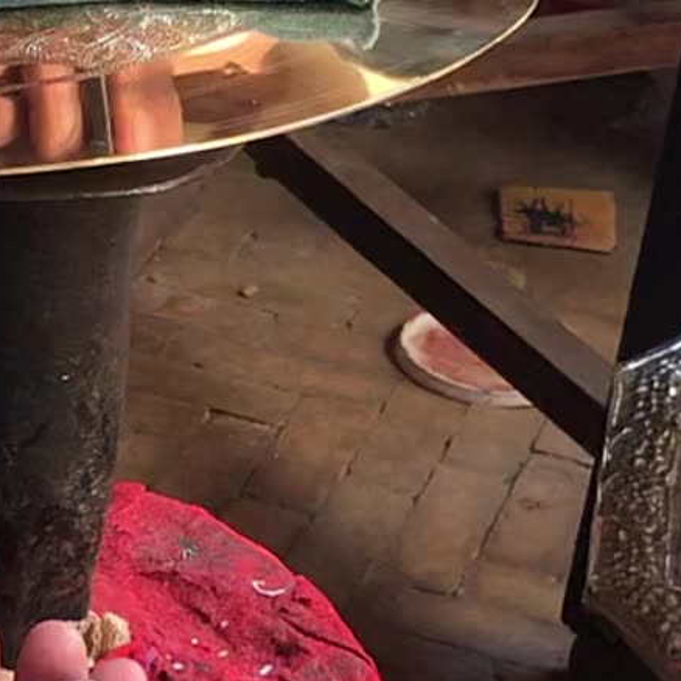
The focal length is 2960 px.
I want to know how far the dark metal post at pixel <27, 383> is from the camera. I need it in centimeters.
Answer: 134.6
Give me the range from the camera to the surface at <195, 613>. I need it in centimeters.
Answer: 151.5
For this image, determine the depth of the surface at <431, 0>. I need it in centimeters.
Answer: 121.9
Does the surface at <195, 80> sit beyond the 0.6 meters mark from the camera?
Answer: yes
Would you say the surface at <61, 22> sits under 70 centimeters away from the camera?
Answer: no
